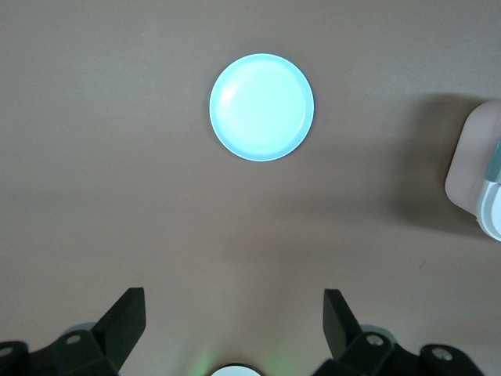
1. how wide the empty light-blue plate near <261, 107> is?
7.3 in
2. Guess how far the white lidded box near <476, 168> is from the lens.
19.0 in
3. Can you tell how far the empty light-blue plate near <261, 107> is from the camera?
21.5 in
